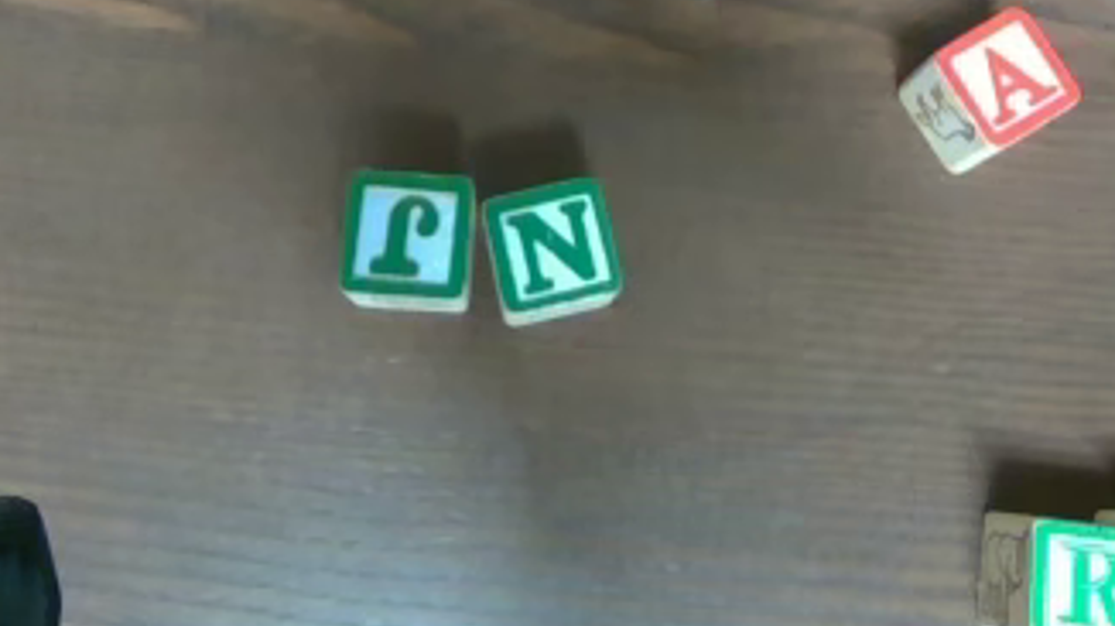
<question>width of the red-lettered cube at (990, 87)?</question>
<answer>The real-world width of the red-lettered cube at (990, 87) is close to 3.8 cm.</answer>
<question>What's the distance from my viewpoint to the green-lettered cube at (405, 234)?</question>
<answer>The picture puts the green-lettered cube at (405, 234) at a depth of 26.7 cm.</answer>
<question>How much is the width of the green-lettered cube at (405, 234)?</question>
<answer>To grasp the green-lettered cube at (405, 234), the gripper must open about 2.9 cm.</answer>
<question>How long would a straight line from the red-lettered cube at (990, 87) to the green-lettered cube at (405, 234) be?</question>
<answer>As the crow flies, the red-lettered cube at (990, 87) to the green-lettered cube at (405, 234) is 15.3 cm.</answer>
